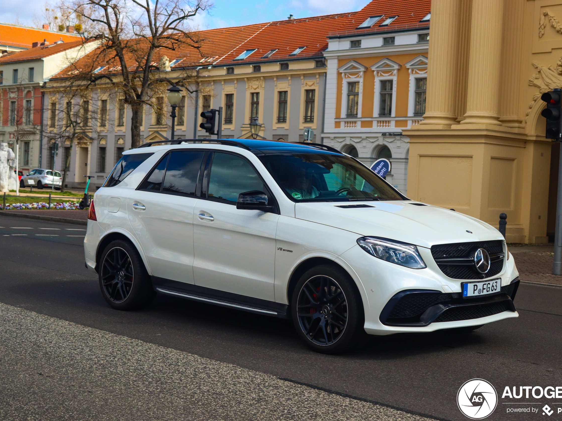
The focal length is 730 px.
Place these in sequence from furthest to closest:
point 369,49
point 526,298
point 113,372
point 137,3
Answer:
point 369,49
point 137,3
point 526,298
point 113,372

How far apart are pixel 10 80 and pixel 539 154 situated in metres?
61.4

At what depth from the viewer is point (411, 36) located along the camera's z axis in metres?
40.2

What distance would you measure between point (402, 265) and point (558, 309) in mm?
4611

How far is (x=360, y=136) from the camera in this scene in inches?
1678

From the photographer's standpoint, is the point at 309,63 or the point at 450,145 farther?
the point at 309,63

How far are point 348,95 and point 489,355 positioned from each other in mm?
38265

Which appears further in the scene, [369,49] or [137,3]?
[369,49]

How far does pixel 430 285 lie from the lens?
5.65 m

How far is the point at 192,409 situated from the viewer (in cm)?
455

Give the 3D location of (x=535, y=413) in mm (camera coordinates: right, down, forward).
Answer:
(1636, 1304, 4663)

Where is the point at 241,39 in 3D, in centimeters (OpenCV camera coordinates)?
(-293, -1263, 5379)

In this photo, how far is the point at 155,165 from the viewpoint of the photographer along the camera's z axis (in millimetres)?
7823

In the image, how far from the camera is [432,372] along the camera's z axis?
5579mm

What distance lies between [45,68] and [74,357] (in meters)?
66.1

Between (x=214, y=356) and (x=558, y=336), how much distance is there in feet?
11.9

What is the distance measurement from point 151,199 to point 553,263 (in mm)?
8923

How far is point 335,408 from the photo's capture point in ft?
15.1

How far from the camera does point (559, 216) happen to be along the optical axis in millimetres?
13676

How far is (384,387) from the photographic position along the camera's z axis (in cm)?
512

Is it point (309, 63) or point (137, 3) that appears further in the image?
point (309, 63)

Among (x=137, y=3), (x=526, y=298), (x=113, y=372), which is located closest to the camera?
(x=113, y=372)

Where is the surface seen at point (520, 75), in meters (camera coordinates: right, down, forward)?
(6.86, -3.88, 20.84)
